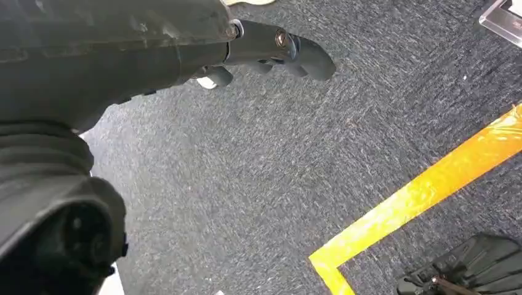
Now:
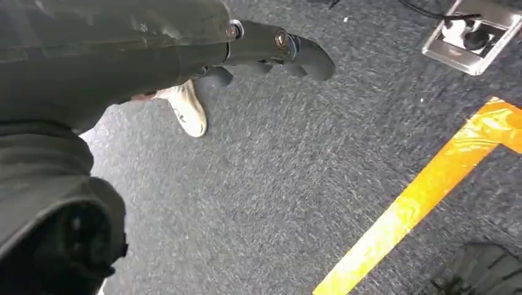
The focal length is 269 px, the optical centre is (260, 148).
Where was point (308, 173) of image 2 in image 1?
[322, 140]
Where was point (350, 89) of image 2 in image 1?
[384, 56]
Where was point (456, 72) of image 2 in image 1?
[514, 49]
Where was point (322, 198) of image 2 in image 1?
[334, 169]
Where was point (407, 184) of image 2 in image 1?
[427, 166]
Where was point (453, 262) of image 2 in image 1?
[460, 250]
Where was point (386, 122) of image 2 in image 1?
[418, 98]
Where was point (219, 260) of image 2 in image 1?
[219, 214]
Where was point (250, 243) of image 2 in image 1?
[252, 202]
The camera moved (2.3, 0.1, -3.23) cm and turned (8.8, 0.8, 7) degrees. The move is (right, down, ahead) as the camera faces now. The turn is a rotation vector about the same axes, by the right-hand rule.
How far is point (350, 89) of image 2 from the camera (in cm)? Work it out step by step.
Same point in image 1: (384, 56)
Lens distortion: small
Corrected for the turn = (384, 56) rotated by (-8.8, -0.8, -7) degrees = (365, 87)
Parallax in x = 365 - 350 = 15 px
Pixels from centre = 365 - 260 = 105 px
Depth = (focal length * move right - pixels from centre * move ahead) / parallax = (269 * 2.3 - 105 * (-3.23)) / 15 = (618.7 - (-339.15)) / 15 = 957.85 / 15 = 63.9 cm
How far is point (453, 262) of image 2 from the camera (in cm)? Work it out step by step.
Same point in image 1: (460, 250)
Lens distortion: small
Corrected for the turn = (460, 250) rotated by (-8.8, -0.8, -7) degrees = (481, 272)
Parallax in x = 481 - 453 = 28 px
Pixels from centre = 481 - 260 = 221 px
Depth = (focal length * move right - pixels from centre * move ahead) / parallax = (269 * 2.3 - 221 * (-3.23)) / 28 = (618.7 - (-713.83)) / 28 = 1332.53 / 28 = 47.6 cm
